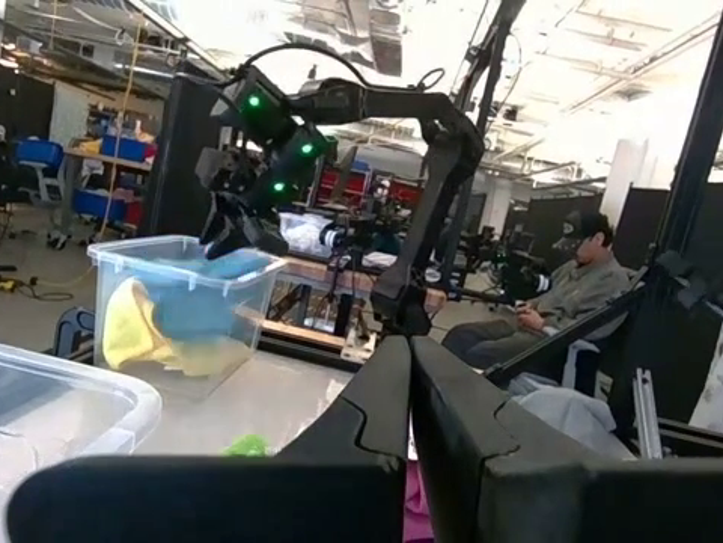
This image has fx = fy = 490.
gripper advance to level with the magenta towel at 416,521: 22.7 cm
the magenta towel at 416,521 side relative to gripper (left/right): Right
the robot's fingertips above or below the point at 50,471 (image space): Above
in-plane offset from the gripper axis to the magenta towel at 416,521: Right by 3.1 cm, down by 28.7 cm
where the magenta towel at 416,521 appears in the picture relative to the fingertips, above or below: Below
